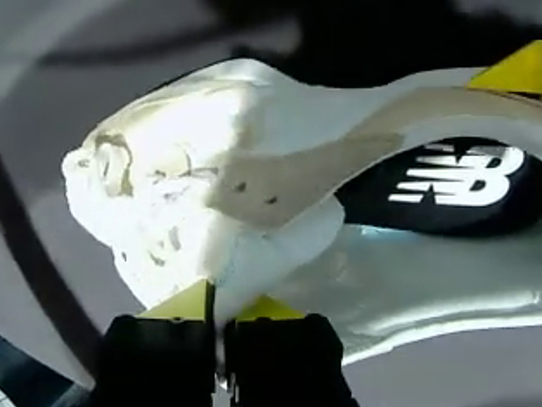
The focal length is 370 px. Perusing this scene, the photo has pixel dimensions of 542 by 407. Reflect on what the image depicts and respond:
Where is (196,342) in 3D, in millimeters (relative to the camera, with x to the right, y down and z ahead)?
(-16, 32, 78)

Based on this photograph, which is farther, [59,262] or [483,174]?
[59,262]

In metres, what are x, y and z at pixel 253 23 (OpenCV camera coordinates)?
(-0.008, -0.097, 0.181)

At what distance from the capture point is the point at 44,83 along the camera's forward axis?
24.9 centimetres

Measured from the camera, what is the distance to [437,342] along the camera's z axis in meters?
0.22

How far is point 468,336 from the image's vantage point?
216 mm

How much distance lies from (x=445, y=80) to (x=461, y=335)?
17.0cm

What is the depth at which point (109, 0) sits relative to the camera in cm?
20.1

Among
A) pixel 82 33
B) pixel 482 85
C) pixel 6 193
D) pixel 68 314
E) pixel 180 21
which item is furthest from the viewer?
pixel 68 314

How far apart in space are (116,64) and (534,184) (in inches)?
9.92

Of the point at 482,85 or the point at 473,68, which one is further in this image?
the point at 473,68

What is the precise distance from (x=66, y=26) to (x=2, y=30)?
4.06 inches

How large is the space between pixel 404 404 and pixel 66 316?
370mm

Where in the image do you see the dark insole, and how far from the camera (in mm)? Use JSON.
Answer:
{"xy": [449, 186], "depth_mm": 142}

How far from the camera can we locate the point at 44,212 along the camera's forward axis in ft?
1.03

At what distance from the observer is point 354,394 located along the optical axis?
0.884 feet

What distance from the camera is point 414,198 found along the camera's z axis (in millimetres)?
151

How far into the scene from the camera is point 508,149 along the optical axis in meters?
0.12
